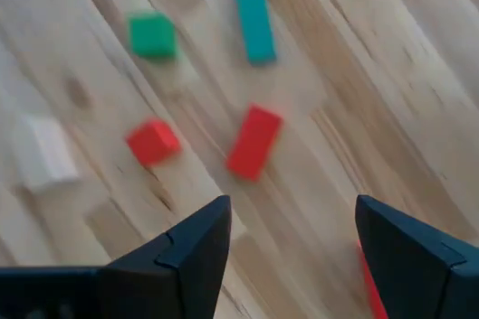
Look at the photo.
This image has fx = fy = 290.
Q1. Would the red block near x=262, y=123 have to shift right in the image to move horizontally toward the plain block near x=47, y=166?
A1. no

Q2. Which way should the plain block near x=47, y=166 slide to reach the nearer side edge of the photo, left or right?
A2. left

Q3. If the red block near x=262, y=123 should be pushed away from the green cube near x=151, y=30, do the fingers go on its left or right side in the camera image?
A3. left

